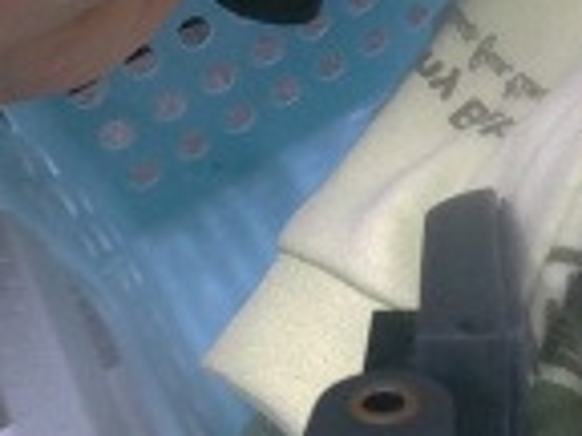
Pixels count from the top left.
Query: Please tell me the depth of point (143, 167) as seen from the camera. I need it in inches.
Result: ~9.7 inches.
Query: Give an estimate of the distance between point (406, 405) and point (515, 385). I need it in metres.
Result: ~0.013 metres.
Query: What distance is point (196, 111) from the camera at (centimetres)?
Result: ~24.3 centimetres.
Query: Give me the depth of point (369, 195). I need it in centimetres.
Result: ~15.6 centimetres.
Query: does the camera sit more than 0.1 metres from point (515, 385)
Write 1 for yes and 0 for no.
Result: 0
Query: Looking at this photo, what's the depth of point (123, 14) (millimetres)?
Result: ~136 millimetres.
